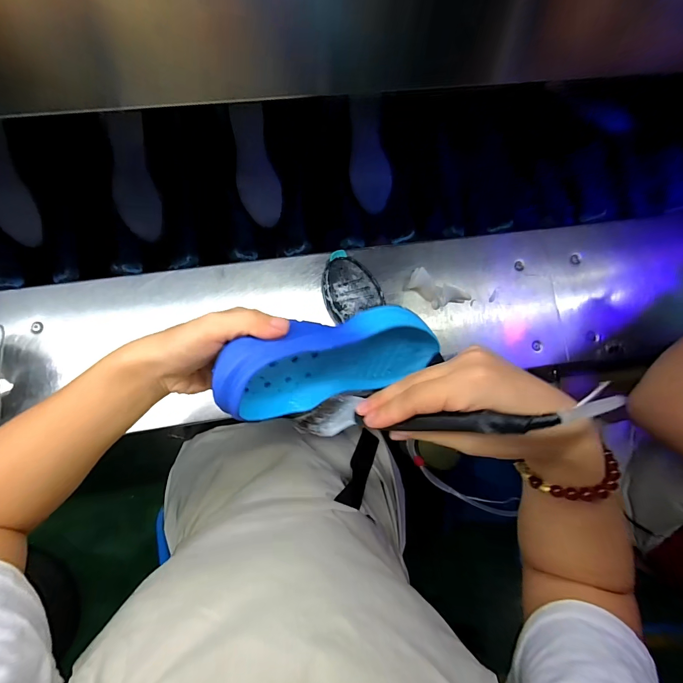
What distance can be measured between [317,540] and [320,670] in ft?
0.35

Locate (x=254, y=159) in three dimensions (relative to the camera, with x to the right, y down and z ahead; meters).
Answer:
(-0.146, -0.297, 0.595)

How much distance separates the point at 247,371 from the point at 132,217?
1.575ft

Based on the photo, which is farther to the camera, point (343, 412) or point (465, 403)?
point (343, 412)

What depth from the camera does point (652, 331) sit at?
0.70 metres

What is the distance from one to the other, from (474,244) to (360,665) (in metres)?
0.61

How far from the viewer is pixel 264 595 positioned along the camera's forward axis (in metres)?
0.21

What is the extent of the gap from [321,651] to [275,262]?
496mm

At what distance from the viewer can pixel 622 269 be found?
2.547ft

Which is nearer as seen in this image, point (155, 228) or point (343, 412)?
point (343, 412)

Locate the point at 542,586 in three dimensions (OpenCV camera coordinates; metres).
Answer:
(0.163, 0.201, 0.293)

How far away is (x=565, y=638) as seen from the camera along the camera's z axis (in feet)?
0.76

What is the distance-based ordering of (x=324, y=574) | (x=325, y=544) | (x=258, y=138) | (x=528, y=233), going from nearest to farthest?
1. (x=324, y=574)
2. (x=325, y=544)
3. (x=258, y=138)
4. (x=528, y=233)

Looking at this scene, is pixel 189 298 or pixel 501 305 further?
pixel 501 305

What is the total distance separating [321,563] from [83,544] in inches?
46.08

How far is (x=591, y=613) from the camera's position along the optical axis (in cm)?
24.6

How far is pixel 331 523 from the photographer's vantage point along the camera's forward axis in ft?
1.02

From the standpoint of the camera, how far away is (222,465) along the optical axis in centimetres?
45.0

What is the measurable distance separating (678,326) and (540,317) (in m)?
0.23

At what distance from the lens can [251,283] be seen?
549 millimetres

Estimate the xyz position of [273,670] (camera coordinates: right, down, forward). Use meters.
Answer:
(-0.034, 0.161, 0.164)

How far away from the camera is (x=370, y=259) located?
23.80 inches

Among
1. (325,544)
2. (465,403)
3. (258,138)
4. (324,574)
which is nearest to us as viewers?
(465,403)
